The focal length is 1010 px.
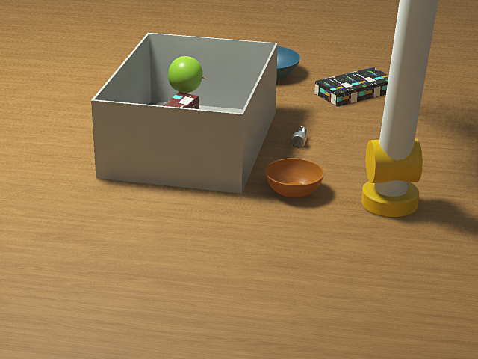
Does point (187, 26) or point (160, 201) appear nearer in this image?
point (160, 201)

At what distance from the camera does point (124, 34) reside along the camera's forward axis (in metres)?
2.80

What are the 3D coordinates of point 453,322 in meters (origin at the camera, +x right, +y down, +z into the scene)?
(0.343, 0.228, 1.614)

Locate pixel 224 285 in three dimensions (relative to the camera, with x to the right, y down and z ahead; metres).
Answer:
(-0.024, 0.178, 1.701)

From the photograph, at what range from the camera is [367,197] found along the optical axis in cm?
191.7

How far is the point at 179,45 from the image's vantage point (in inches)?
90.58

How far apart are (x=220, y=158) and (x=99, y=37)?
0.95 metres

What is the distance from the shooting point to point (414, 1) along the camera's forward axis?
1666 millimetres

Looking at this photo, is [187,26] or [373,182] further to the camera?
[187,26]

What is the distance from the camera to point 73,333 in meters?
1.58

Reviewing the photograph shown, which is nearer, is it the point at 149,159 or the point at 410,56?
the point at 410,56

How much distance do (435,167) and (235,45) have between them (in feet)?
1.73

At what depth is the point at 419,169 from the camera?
1.88 m

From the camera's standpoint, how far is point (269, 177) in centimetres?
195.2

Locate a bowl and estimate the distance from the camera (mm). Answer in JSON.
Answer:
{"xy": [293, 176], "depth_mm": 2027}

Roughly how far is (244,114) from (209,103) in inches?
17.22

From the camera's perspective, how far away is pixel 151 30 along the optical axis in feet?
9.28

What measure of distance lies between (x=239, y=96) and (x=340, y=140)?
0.27 metres
